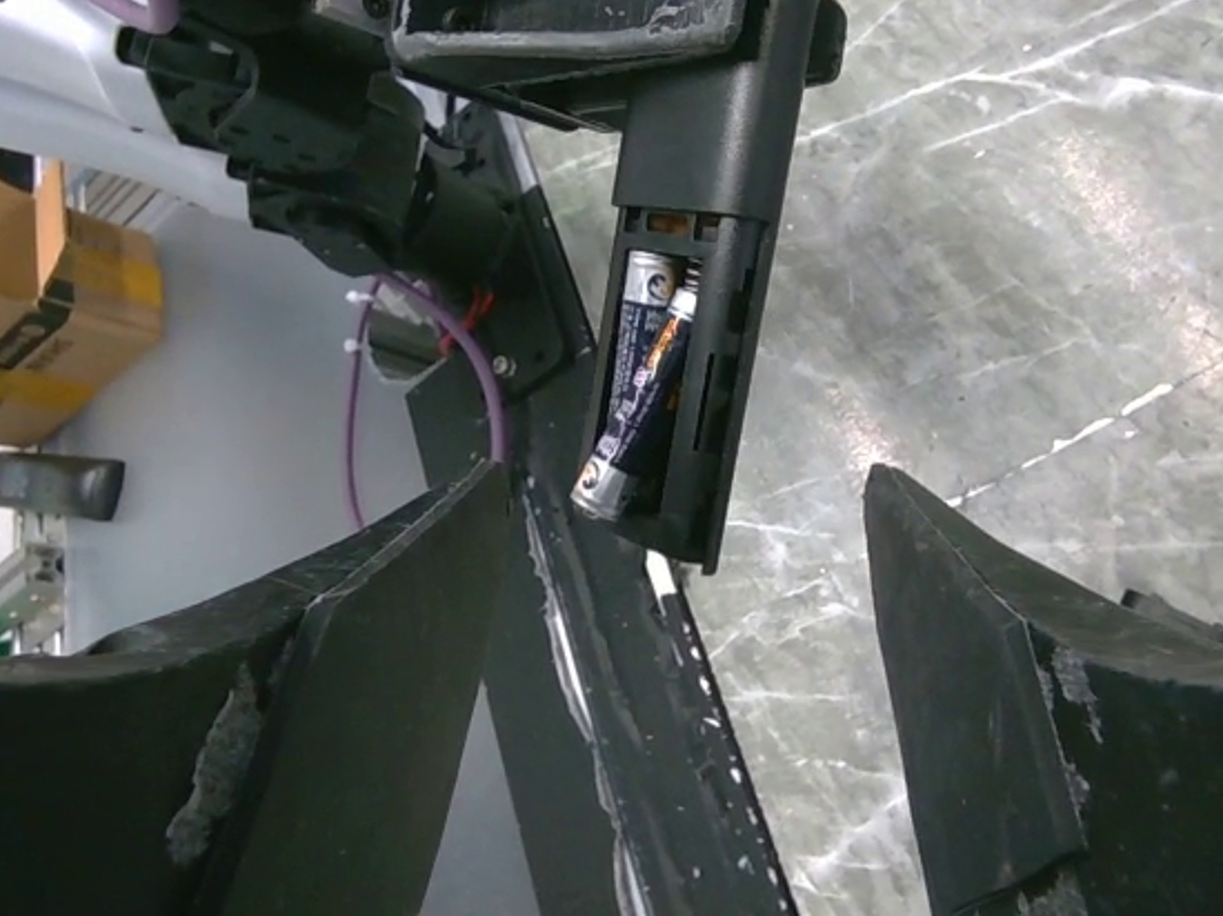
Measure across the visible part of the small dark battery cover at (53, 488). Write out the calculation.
Real size: about 4.2 cm
Opposite edges: (50, 512), (58, 457)
Apparent size = sqrt((58 - 50)^2 + (512 - 457)^2) = 56 px
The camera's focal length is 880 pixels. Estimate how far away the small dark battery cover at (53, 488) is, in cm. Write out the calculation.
Distance = focal length * real size / apparent size = 880 * 4.2 / 56 = 66.0 cm
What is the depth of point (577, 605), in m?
0.414
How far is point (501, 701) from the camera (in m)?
0.421
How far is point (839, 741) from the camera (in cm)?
33.9
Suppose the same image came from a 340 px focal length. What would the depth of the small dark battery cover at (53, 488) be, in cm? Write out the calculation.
Distance = focal length * real size / apparent size = 340 * 4.2 / 56 = 25.5 cm
